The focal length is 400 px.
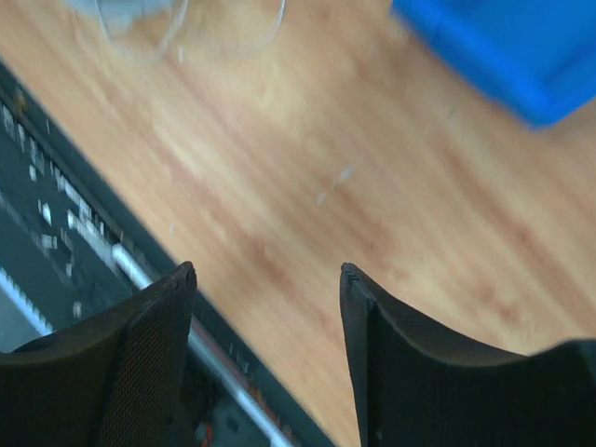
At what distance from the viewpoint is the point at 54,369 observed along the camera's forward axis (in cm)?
5.5

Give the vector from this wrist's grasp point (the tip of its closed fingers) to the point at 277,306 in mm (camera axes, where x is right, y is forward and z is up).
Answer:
(-9, 236, -61)

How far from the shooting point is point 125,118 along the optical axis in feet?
1.26

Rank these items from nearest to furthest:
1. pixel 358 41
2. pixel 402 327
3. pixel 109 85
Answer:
1. pixel 402 327
2. pixel 358 41
3. pixel 109 85

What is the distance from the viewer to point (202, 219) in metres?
0.39

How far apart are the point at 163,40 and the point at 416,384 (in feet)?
1.30

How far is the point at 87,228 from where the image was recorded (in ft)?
1.30

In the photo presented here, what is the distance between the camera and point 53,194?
0.40m

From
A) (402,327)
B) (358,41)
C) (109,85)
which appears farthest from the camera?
(109,85)

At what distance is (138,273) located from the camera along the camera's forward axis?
1.298 feet

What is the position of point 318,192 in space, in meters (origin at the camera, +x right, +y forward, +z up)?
(0.018, 0.372, 0.029)

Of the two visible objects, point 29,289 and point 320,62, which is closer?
point 320,62

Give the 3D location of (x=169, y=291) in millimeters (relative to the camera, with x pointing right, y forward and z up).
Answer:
(-36, 111, -19)

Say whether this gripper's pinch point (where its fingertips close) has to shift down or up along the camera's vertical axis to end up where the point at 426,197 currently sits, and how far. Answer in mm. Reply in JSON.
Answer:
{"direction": "up", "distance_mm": 42}

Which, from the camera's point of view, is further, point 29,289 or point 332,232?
point 29,289

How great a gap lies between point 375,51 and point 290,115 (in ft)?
0.31

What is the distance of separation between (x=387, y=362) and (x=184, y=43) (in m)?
0.37

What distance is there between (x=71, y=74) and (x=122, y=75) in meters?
0.06

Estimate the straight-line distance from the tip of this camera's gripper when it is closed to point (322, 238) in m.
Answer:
0.23

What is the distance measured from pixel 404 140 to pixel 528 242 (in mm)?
141

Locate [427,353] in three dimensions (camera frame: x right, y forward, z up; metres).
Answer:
(0.022, 0.068, -0.022)

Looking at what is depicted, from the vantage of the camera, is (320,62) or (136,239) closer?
(320,62)

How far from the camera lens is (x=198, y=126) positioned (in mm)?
378

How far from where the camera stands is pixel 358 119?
1.191 feet

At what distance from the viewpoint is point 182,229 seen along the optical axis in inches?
15.27

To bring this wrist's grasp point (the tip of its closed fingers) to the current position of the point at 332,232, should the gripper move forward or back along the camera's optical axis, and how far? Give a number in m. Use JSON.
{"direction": "forward", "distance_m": 0.225}

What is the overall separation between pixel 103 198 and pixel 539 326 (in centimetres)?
42.8
